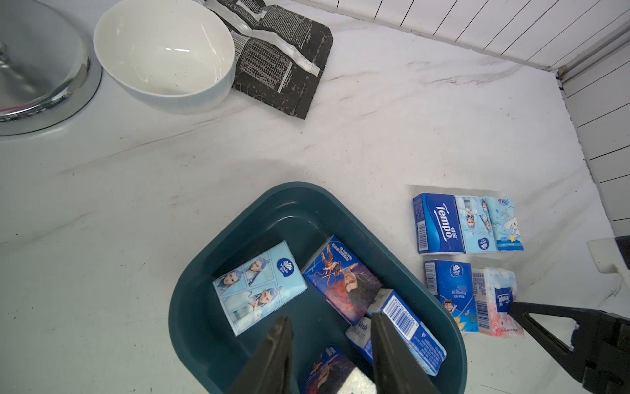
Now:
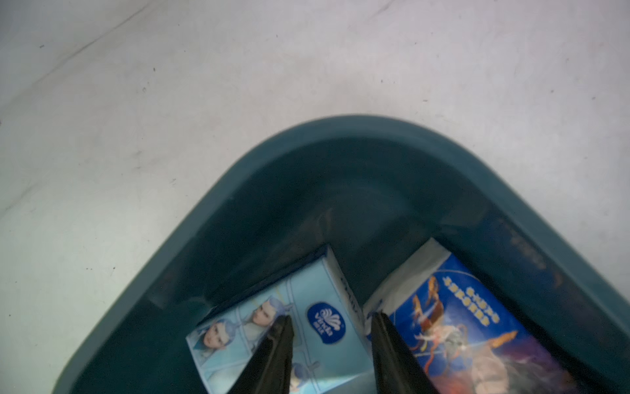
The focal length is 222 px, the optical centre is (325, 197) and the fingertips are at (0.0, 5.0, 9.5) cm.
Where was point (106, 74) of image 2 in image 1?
[163, 156]
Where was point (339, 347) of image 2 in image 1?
[291, 277]
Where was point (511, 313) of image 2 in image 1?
[355, 256]
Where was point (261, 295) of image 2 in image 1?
[255, 257]
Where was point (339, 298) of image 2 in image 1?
[291, 256]
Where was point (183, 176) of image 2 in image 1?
[203, 209]
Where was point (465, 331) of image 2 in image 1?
[340, 263]
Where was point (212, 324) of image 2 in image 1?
[228, 273]
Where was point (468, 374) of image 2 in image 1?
[343, 281]
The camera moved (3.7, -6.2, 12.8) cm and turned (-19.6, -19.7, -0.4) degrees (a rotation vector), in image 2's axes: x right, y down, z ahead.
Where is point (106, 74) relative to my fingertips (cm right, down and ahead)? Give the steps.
Match in image 1: (163, 156)
Lens distortion: small
Without the rotation = (163, 156) rotated by (19.6, 19.7, 0.4) degrees = (249, 83)
Disparity in x = 249 − 106 = 143 px
Pixels from centre = 249 − 325 = -76 px
Depth = (focal length × move right − pixels from centre × move ahead) ÷ disparity = (222 × 3.7 − (-76) × 12.8) ÷ 143 = (821.4 − (-972.8)) ÷ 143 = 1794.2 ÷ 143 = 12.5 cm
Right of the camera ≈ -12.4 cm
Down from the camera ≈ -6.5 cm
Offset = (right, down, depth) − fingertips = (-12.4, -6.5, 12.5) − (0.0, 5.0, 9.5) = (-12.4, -11.5, 3.0) cm
Between the fingers? no
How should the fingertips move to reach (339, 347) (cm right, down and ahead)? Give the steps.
Match in image 1: (291, 277)
Lens distortion: small
Without the rotation = (291, 277) rotated by (19.6, 19.7, 0.4) degrees = (368, 197)
Disparity in y = 197 − 347 = -150 px
Pixels from centre = 197 − 197 = 0 px
Depth = (focal length × move down − pixels from centre × move ahead) ÷ disparity = (222 × (-6.2) − 0 × 12.8) ÷ (-150) = (-1376.4 − 0) ÷ (-150) = -1376.4 ÷ (-150) = 9.2 cm
Right of the camera ≈ 0.6 cm
Down from the camera ≈ 5.8 cm
Offset = (right, down, depth) − fingertips = (0.6, 5.8, 9.2) − (0.0, 5.0, 9.5) = (0.6, 0.8, -0.3) cm
Between the fingers? yes
